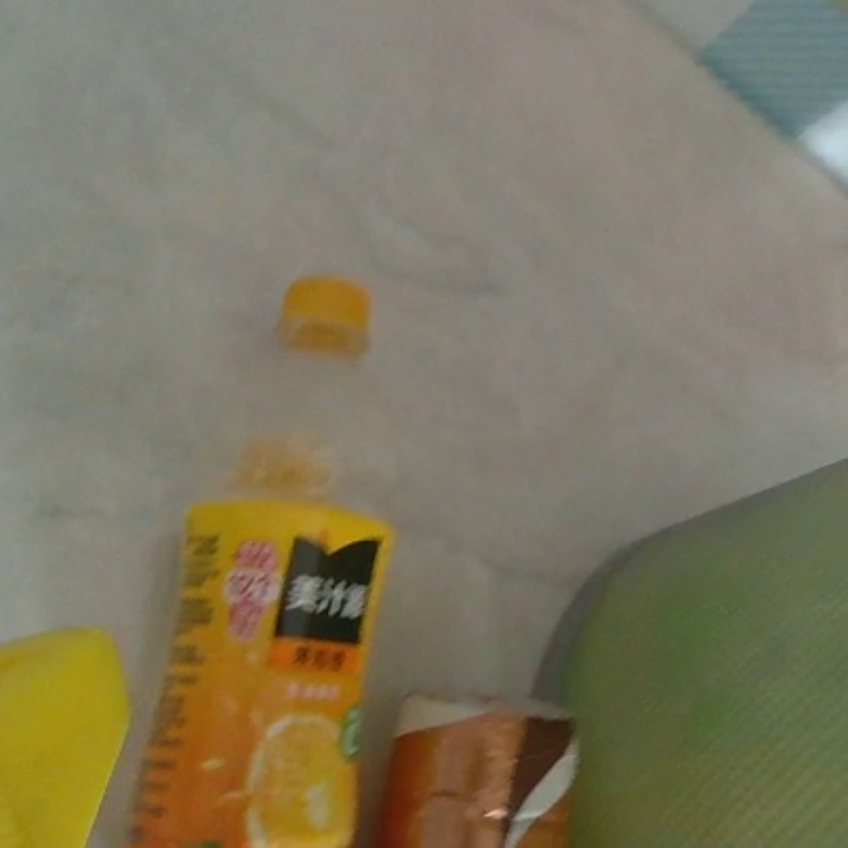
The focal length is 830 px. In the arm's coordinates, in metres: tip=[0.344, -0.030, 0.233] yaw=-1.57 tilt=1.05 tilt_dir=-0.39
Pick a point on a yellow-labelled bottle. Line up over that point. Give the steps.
Yellow-labelled bottle: at (251, 756)
Where the gripper would land: (197, 732)
Gap right in the picture ≈ 0.013 m
Gap up in the picture ≈ -0.006 m
Picture right, in the arm's axes = (cos(yaw), sin(yaw)) = (cos(-1.57), sin(-1.57)) = (0.001, -1.000)
Picture up, in the arm's axes = (-sin(yaw), cos(yaw)) = (1.000, 0.001)
Move = gap right × picture right + gap up × picture up = 0.013 × (0.001, -1.000) + (-0.006) × (1.000, 0.001) = (-0.006, -0.013) m
Goal = tip + move = (0.344, -0.030) + (-0.006, -0.013) = (0.338, -0.043) m
Length of the move = √((-0.006)² + (-0.013)²) = 0.014 m
Lined up before moving (within 0.02 m)? 0.014 < 0.02, so yes
